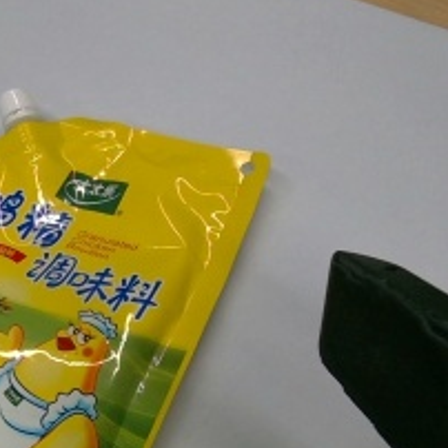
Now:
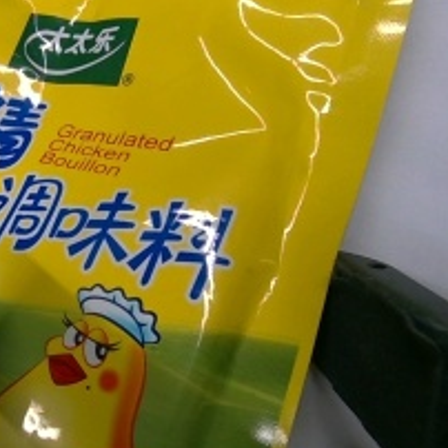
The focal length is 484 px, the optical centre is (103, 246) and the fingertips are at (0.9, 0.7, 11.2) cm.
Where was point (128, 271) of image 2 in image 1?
[106, 305]
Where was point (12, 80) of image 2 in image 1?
[56, 203]
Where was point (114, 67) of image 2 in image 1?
[113, 205]
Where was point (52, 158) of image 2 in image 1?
[72, 246]
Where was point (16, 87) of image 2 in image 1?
[58, 207]
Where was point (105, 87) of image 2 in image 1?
[106, 214]
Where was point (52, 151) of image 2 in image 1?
[73, 242]
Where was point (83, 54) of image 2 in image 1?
[96, 196]
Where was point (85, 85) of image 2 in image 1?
[96, 212]
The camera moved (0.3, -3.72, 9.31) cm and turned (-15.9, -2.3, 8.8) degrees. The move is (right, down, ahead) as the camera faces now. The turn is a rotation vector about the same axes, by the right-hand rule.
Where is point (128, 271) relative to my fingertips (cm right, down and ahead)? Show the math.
Same point in image 1: (106, 305)
Lens distortion: small
With the camera's turn undone = (106, 305) rotated by (15.9, 2.3, -8.8) degrees = (124, 168)
Disparity in y = 168 − 271 = -103 px
Pixels from centre = 168 − 246 = -78 px
Depth = (focal length × move down − pixels from centre × move ahead) / disparity = (484 × (-3.72) − (-78) × 9.31) / (-103) = (-1800.48 − (-726.18)) / (-103) = -1074.3 / (-103) = 10.4 cm
Right of the camera = (x − centre x) × depth / focal length = (128 − 103) × 10.4 / 484 = 0.5 cm
Down from the camera = (y − centre y) × depth / focal length = (271 − 246) × 10.4 / 484 = 0.5 cm
From the fingertips = (right, down, depth) − fingertips = (0.5, 0.5, 10.4) − (0.9, 0.7, 11.2) = (-0.4, -0.2, -0.8) cm
Would the fingertips close on that exact spot? yes
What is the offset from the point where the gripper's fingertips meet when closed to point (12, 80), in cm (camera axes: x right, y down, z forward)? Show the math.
Same point in image 1: (56, 203)
Lens distortion: small
With the camera's turn undone = (56, 203) rotated by (15.9, 2.3, -8.8) degrees = (56, 68)
Disparity in x = 56 − 12 = 44 px
Pixels from centre = 56 − 103 = -47 px
Depth = (focal length × move right − pixels from centre × move ahead) / disparity = (484 × 0.3 − (-47) × 9.31) / 44 = (145.2 − (-437.57)) / 44 = 582.77 / 44 = 13.2 cm
Right of the camera = (x − centre x) × depth / focal length = (12 − 103) × 13.2 / 484 = -2.5 cm
Down from the camera = (y − centre y) × depth / focal length = (80 − 246) × 13.2 / 484 = -4.5 cm
From the fingertips = (right, down, depth) − fingertips = (-2.5, -4.5, 13.2) − (0.9, 0.7, 11.2) = (-3.4, -5.2, 2.0) cm
Would the fingertips close on that exact spot? no
